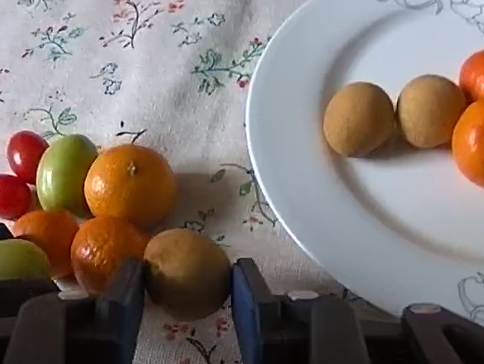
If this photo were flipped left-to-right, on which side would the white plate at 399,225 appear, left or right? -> Left.
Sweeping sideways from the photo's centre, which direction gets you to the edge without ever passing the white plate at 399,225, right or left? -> Left.
